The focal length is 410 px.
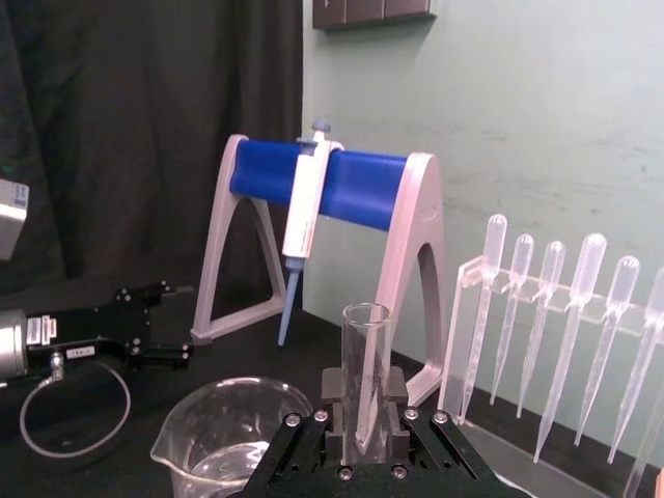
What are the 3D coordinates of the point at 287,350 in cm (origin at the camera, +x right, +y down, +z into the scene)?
(-6.0, 13.9, 56.5)

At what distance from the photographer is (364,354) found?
13.8 centimetres

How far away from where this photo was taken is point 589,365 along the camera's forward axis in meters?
0.694

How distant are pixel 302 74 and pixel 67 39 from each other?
0.446 metres

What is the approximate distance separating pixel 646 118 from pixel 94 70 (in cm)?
85.5

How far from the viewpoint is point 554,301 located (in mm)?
314

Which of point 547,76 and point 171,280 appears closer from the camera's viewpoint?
point 547,76

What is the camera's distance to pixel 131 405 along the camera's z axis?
1.451 feet

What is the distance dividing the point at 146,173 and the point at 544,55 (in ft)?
2.362

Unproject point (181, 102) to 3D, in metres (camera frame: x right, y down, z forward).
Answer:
(-0.291, -0.286, 0.786)

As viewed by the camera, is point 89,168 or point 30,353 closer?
point 30,353

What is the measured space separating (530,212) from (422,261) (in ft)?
1.242

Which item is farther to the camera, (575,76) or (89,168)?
(89,168)

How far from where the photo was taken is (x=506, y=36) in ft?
2.140

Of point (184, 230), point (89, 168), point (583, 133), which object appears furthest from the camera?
point (184, 230)

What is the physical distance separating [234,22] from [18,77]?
391 millimetres

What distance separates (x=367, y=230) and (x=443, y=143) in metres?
0.261

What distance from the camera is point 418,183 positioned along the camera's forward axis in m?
0.352

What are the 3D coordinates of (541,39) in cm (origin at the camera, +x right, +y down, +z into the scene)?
(32.3, -32.4, 62.4)

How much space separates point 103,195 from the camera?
74.6cm

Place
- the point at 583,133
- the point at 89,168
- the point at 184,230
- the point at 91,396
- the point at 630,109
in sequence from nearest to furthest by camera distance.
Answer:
the point at 91,396
the point at 630,109
the point at 583,133
the point at 89,168
the point at 184,230

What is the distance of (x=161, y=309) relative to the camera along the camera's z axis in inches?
25.55

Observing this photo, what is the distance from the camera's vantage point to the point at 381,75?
31.91 inches
